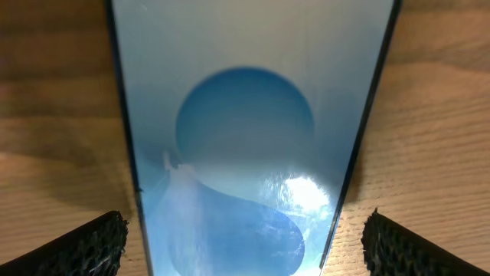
How far forward, along the gripper's axis, is the phone at (249,73) from the tips of the jaws?
approx. 6mm
is it lined up with the phone at (249,73) within 25mm or not
True or false?
false
